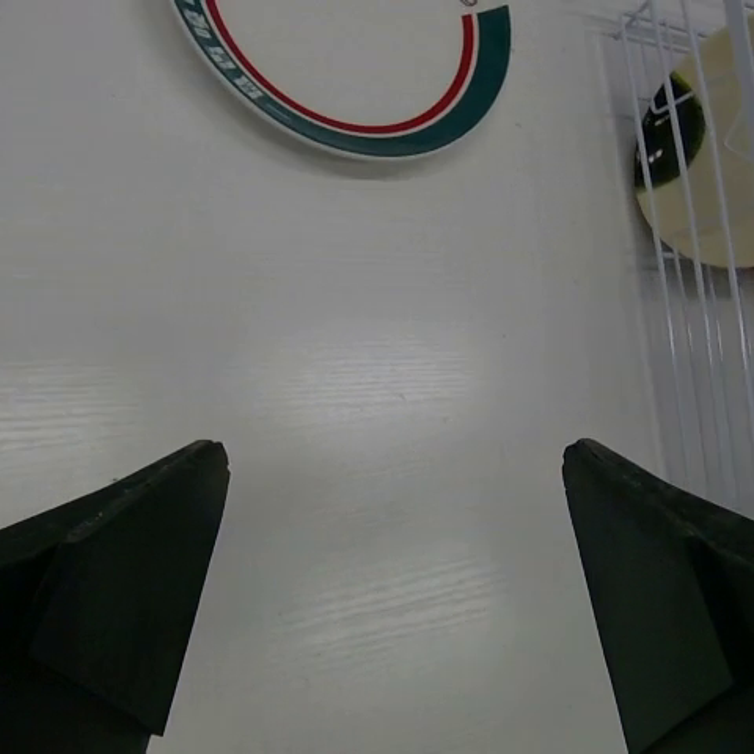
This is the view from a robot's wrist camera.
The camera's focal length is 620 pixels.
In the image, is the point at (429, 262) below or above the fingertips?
above
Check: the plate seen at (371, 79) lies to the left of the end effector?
yep
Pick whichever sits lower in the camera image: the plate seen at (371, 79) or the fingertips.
the fingertips
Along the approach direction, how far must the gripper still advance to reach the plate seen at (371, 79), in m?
~0.267 m
